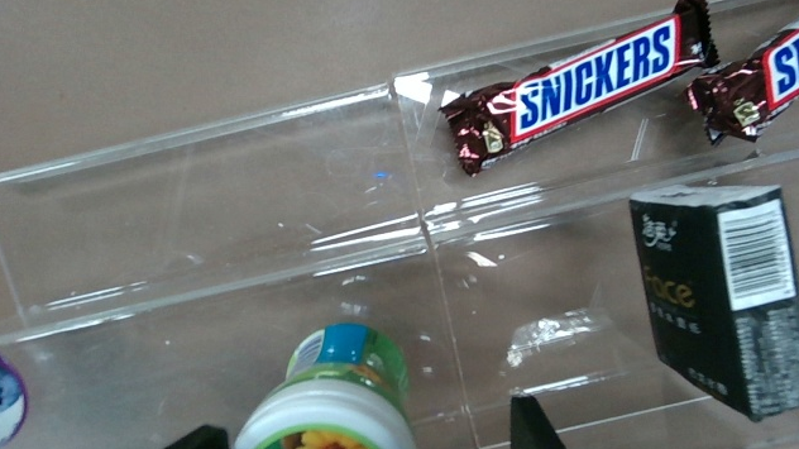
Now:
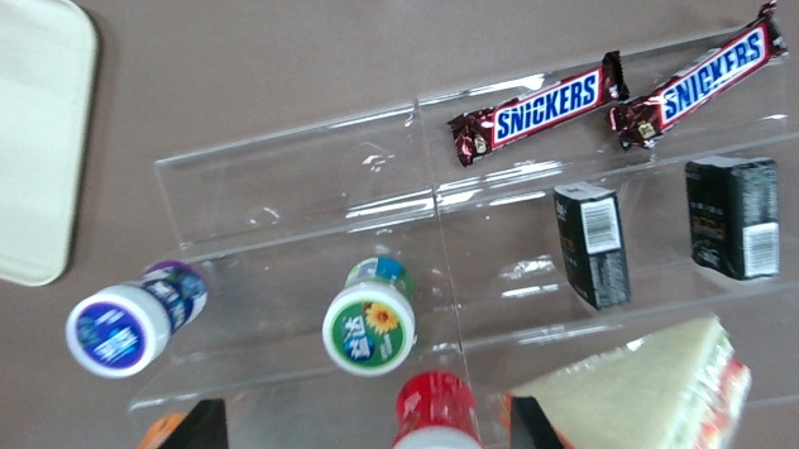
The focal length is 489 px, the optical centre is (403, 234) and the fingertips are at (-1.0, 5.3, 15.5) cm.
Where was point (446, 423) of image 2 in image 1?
out of view
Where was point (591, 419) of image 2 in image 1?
out of view
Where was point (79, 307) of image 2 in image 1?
out of view
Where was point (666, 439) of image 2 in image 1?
out of view
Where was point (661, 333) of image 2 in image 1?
out of view
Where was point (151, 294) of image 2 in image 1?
out of view
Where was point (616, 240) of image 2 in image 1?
[787, 284]
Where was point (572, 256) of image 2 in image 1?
[684, 314]
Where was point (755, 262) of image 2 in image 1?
out of view
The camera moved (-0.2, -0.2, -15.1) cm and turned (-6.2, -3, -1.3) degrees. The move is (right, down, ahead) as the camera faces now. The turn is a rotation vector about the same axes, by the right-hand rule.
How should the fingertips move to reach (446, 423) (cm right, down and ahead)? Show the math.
In image 1: out of view, so can't triangulate
Depth ≈ 25.4 cm
Right of the camera = (x - centre x) · depth / focal length = (446 - 403) · 25.4 / 489 = 2.2 cm
Down from the camera = (y - centre y) · depth / focal length = (423 - 234) · 25.4 / 489 = 9.8 cm
From the fingertips = (right, down, depth) - fingertips = (2.2, 9.8, 25.4) - (-1.0, 5.3, 15.5) = (3.2, 4.5, 9.9) cm
Between the fingers? no
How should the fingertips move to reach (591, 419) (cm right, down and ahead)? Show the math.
In image 1: out of view, so can't triangulate
Depth ≈ 25.4 cm
Right of the camera = (x - centre x) · depth / focal length = (591 - 403) · 25.4 / 489 = 9.8 cm
Down from the camera = (y - centre y) · depth / focal length = (419 - 234) · 25.4 / 489 = 9.6 cm
From the fingertips = (right, down, depth) - fingertips = (9.8, 9.6, 25.4) - (-1.0, 5.3, 15.5) = (10.8, 4.3, 9.9) cm
Between the fingers? no
